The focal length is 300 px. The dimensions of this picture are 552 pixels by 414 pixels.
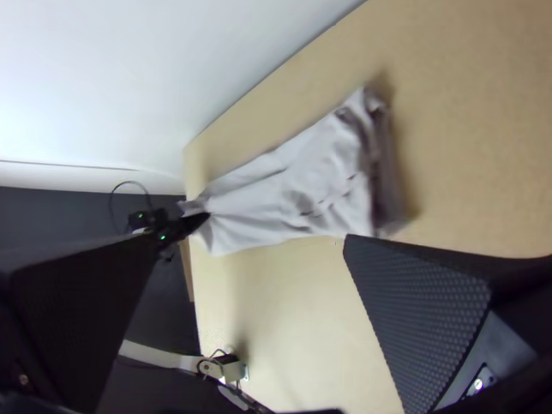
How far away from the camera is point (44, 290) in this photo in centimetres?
4.6

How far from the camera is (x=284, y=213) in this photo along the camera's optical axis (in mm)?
543

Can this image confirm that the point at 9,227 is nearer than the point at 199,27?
No

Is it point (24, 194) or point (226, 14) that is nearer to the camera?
point (226, 14)

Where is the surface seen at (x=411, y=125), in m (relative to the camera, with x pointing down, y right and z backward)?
(-0.097, 0.172, -0.334)

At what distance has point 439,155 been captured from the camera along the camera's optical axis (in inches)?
12.09

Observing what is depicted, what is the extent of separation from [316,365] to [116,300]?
0.494m

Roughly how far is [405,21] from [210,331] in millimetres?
903

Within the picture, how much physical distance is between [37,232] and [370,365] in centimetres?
186.0

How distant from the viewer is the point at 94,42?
396mm

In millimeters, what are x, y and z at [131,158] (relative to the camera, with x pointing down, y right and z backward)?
(-181, -565, -1047)

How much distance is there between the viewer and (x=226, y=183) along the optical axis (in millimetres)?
718

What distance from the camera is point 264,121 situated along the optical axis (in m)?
0.592

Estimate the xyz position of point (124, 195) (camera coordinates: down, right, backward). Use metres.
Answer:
(-0.056, -0.969, -1.724)

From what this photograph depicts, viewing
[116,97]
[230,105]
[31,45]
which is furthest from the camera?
[230,105]

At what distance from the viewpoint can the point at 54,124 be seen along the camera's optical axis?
656 mm

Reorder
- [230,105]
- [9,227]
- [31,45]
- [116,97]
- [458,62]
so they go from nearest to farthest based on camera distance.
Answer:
[458,62], [31,45], [116,97], [230,105], [9,227]

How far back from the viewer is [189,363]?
2.079ft

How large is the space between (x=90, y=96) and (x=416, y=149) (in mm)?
687

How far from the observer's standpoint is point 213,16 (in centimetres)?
40.7

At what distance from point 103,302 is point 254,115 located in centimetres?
59.9

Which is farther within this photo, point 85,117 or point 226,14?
point 85,117

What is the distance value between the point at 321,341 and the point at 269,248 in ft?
0.697
